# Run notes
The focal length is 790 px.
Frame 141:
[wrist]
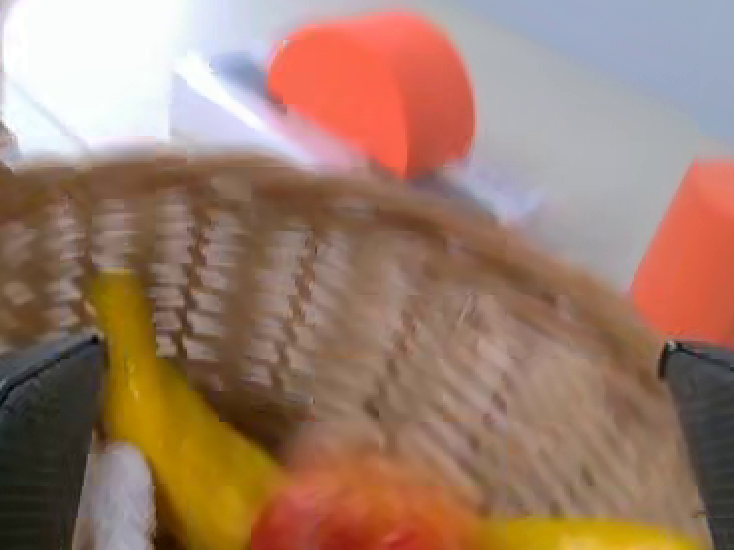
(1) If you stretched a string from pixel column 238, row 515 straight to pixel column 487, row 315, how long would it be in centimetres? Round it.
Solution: 8 cm.
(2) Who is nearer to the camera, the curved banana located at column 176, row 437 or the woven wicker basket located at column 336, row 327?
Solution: The curved banana.
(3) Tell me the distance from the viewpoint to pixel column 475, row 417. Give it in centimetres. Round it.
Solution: 22 cm.
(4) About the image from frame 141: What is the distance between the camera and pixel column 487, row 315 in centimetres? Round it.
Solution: 21 cm.
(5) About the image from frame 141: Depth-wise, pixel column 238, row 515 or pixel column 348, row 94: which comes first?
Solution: Pixel column 238, row 515.
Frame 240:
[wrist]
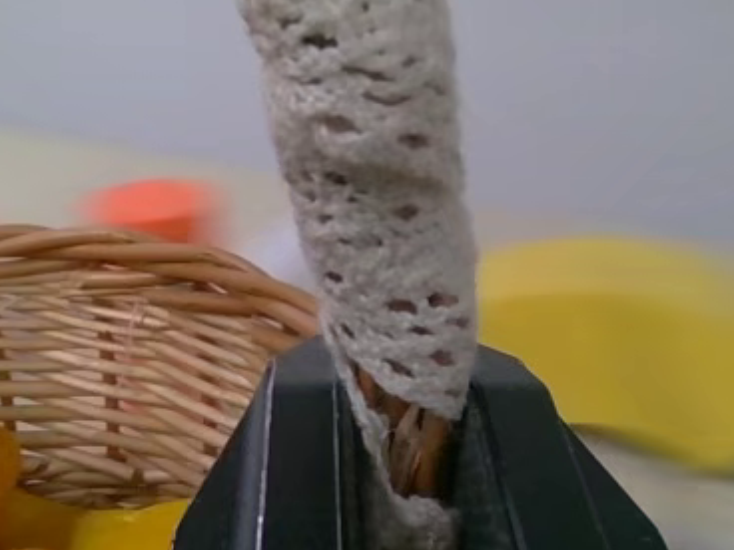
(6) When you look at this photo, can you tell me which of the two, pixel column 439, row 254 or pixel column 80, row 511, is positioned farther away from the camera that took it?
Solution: Pixel column 80, row 511.
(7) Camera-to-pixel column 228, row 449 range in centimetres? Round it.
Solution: 7 cm.
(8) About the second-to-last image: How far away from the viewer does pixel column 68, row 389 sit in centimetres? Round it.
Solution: 8 cm.
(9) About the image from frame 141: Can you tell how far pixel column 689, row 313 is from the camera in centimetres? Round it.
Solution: 28 cm.
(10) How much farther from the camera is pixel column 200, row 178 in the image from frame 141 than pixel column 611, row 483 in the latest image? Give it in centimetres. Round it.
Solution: 14 cm.
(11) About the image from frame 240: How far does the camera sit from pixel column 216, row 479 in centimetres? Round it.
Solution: 6 cm.
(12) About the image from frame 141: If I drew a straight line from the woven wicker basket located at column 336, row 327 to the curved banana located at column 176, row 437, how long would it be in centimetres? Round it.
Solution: 6 cm.
